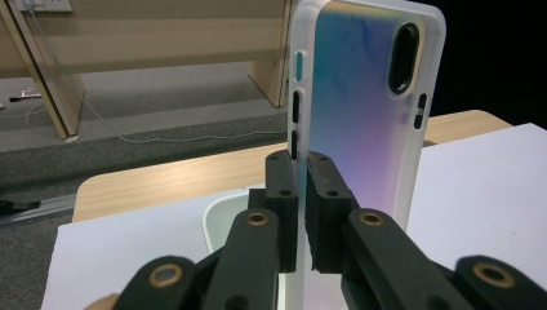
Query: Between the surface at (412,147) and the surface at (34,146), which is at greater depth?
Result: The surface at (34,146).
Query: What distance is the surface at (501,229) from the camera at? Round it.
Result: 34 cm.
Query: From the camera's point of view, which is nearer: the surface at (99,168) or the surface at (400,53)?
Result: The surface at (400,53).
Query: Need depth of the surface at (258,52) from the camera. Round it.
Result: 162 cm.
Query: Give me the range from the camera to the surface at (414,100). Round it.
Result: 15 cm.
